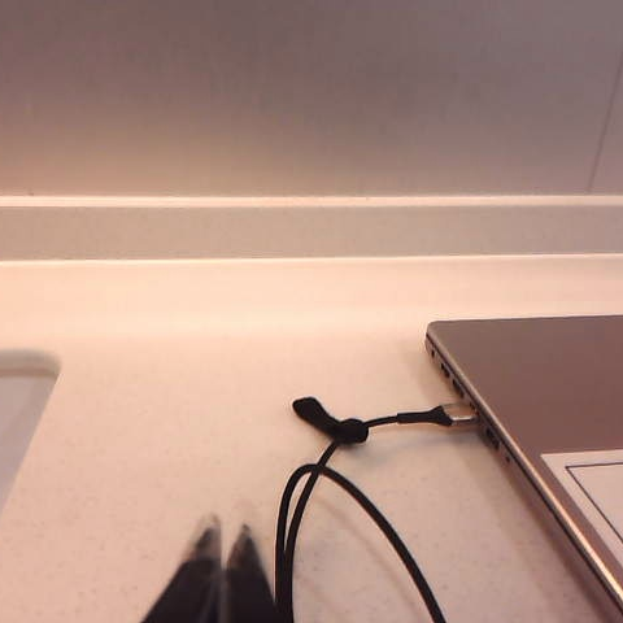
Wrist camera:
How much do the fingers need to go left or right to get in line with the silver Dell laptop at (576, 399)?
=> It's 157 mm to the right.
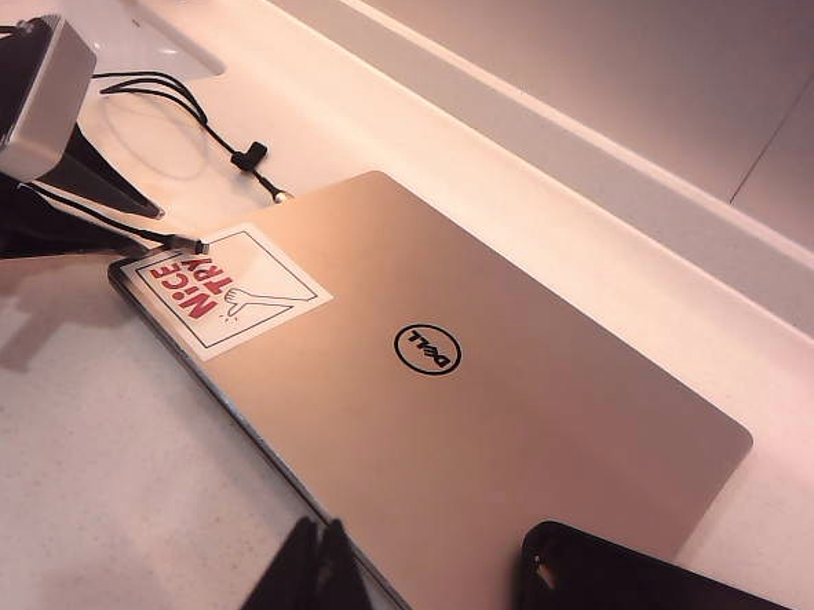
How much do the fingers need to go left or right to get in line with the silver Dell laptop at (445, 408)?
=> It's 39 mm to the right.
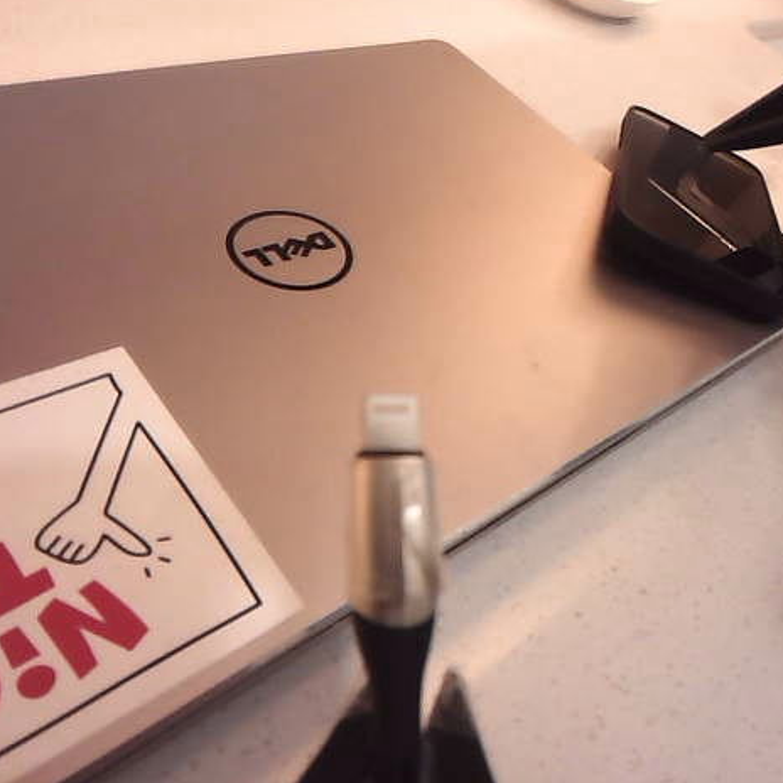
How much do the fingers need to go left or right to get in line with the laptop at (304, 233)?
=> It's 54 mm to the left.
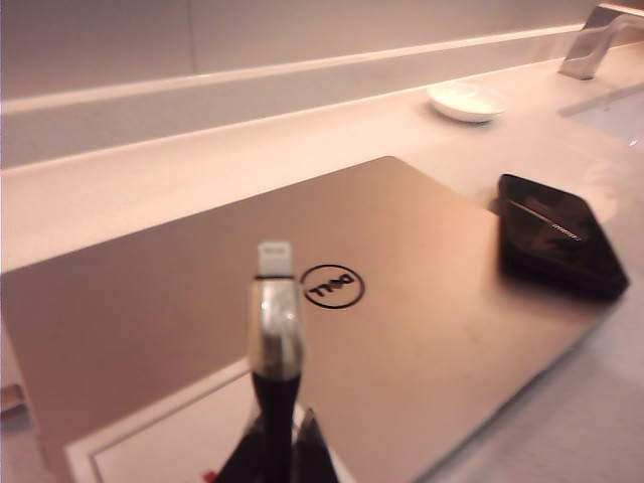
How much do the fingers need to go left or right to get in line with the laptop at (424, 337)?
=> It's 60 mm to the right.
